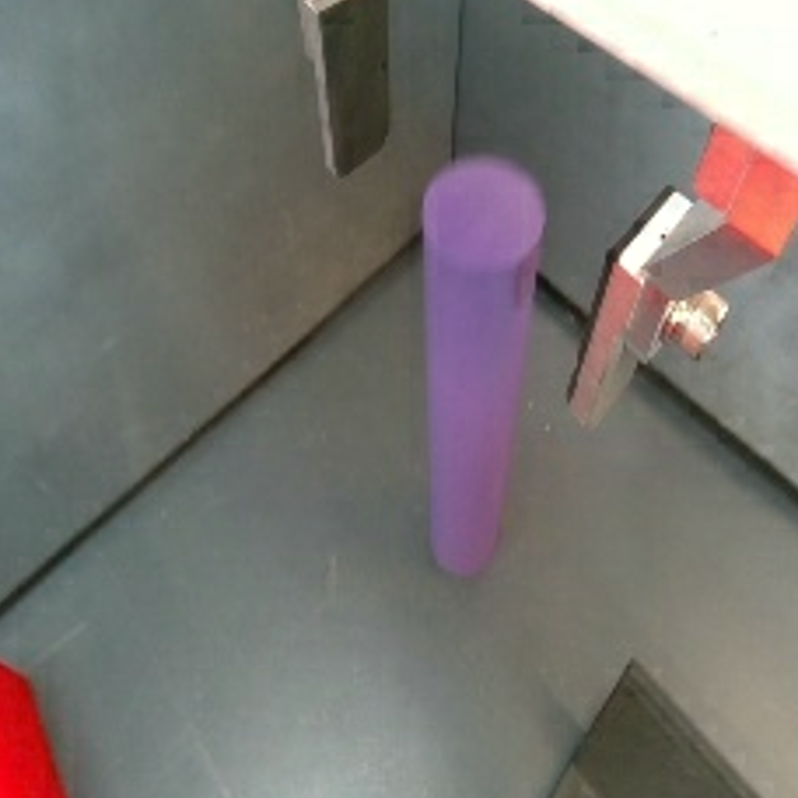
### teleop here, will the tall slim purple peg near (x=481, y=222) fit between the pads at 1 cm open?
Nope

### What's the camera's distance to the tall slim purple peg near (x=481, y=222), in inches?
5.6 in

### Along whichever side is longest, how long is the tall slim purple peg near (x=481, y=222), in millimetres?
146 mm

